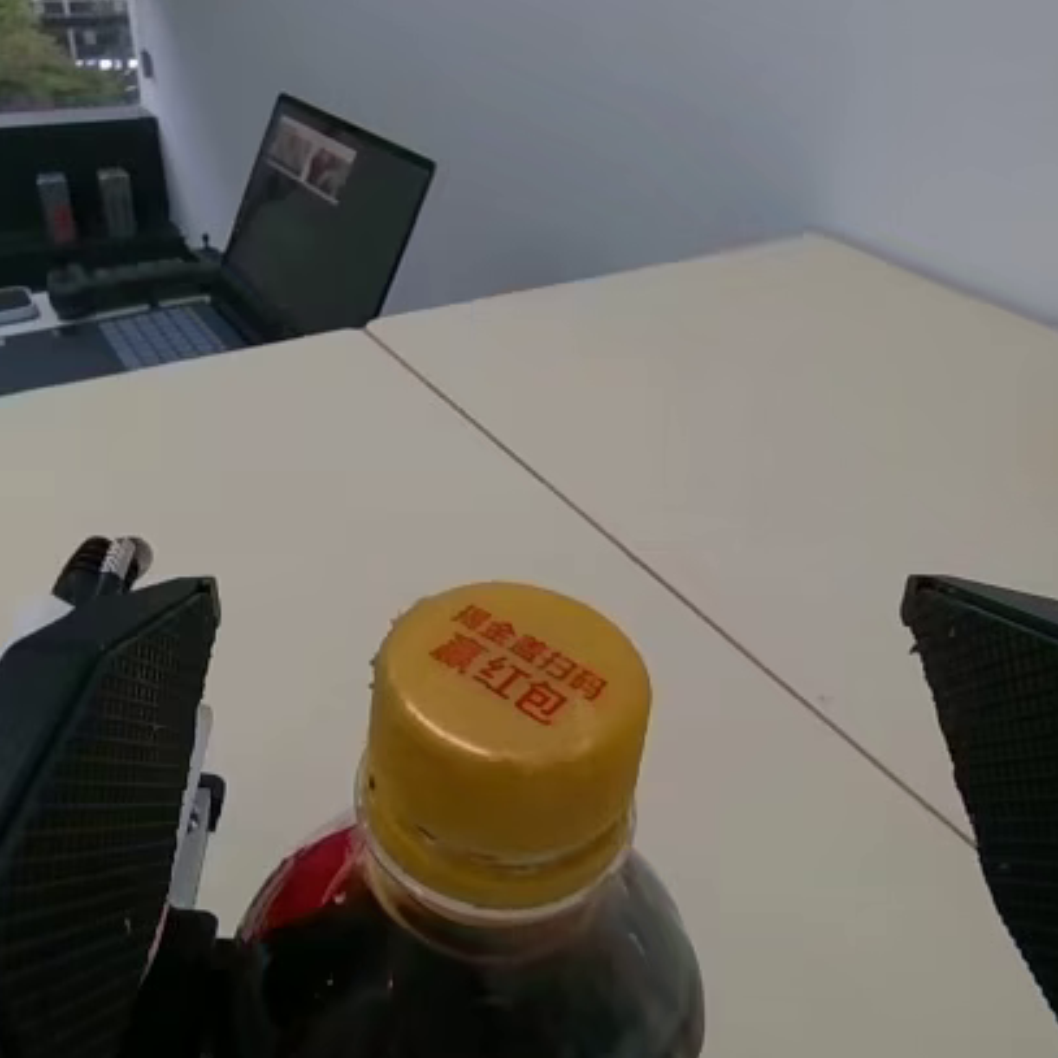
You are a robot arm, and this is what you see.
If the open laptop swapped spots with whatever lies at the centre of the frame, would the open laptop head left or right?
(A) left (B) right
Answer:
B
A pointer held at the open laptop should indicate the yellow-orange cap at [503, 708]. Which way in the image does it aim horizontally, right or left?
(A) left (B) right
Answer:
B
Is the claim 'the yellow-orange cap at [503, 708] is nearer the camera than the open laptop' true?
(A) yes (B) no
Answer:
A
If a grayscale depth render shows close things white and distant things black, which would be blacker, the yellow-orange cap at [503, 708] or the open laptop?
(A) the yellow-orange cap (B) the open laptop
Answer:
B
If rows were numbered upward starting from the bottom edge, which of the drink or the yellow-orange cap at [503, 708] would be in a lower-numbered row?
(A) the drink (B) the yellow-orange cap
Answer:
A
